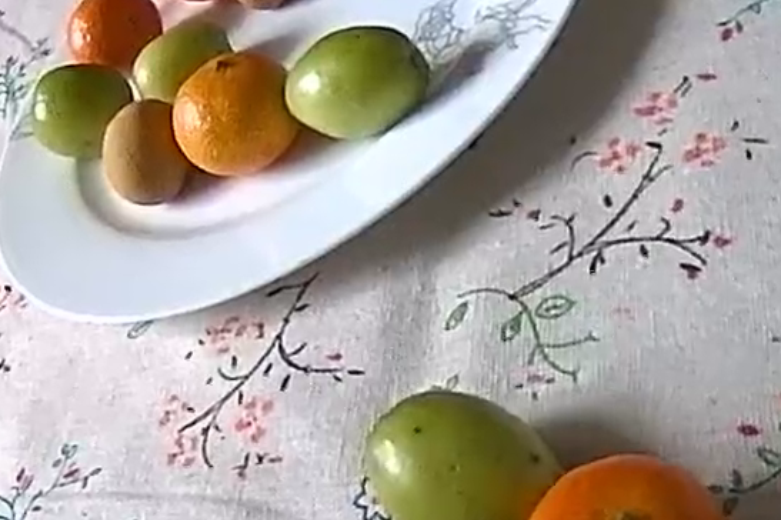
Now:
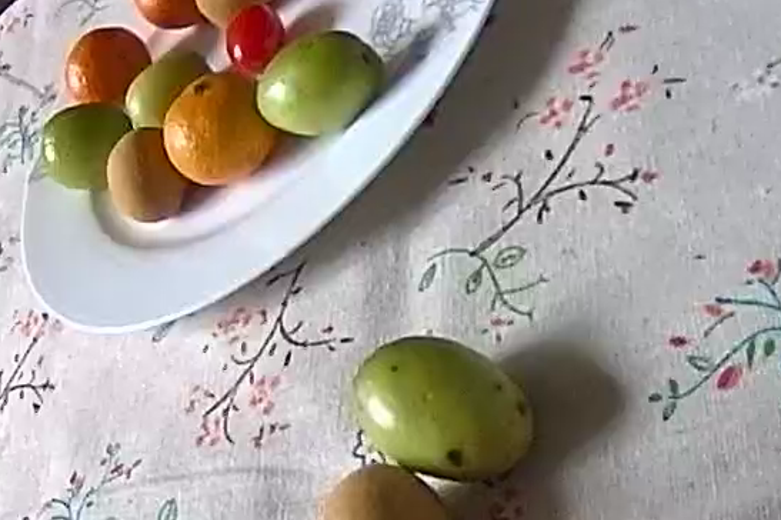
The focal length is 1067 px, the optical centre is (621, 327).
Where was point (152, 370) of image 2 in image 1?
[122, 370]
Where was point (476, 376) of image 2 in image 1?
[511, 445]
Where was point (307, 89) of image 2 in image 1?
[345, 86]
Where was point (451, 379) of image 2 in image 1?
[484, 447]
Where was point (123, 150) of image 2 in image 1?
[123, 121]
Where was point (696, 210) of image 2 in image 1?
[772, 286]
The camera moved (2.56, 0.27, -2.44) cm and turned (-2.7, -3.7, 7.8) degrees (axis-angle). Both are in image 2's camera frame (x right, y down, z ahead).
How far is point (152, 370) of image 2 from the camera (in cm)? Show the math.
Same point in image 1: (122, 370)
Lens distortion: too large to triangulate
Estimated depth ≈ 28.9 cm
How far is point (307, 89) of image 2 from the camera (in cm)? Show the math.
Same point in image 1: (345, 86)
Lens distortion: too large to triangulate
Estimated depth ≈ 27.4 cm
